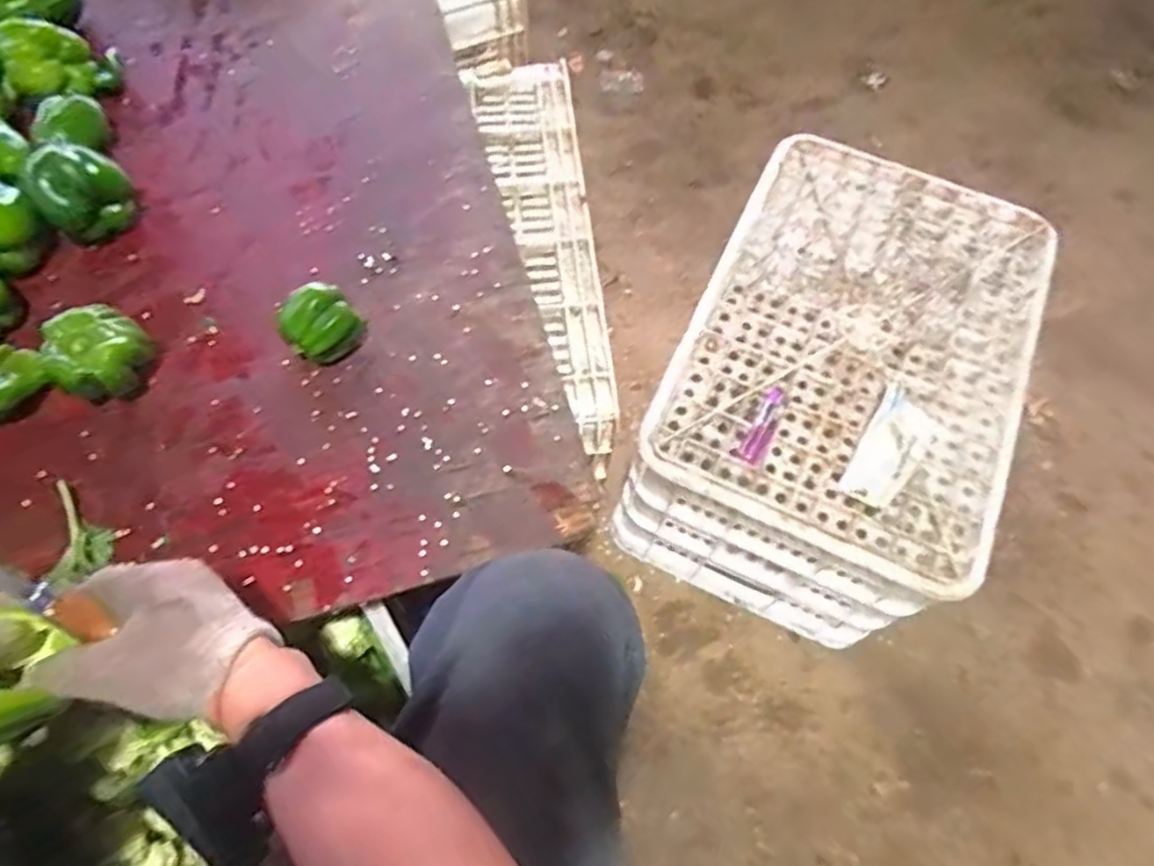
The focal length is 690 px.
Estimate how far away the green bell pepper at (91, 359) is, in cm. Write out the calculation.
Opposite edges: (39, 350), (157, 350)
Physical size ≈ 10.0 cm
Size in pixels = 157 − 39 = 118 px
Depth = focal length × physical size / size in pixels = 690 × 10.0 / 118 = 58.5 cm
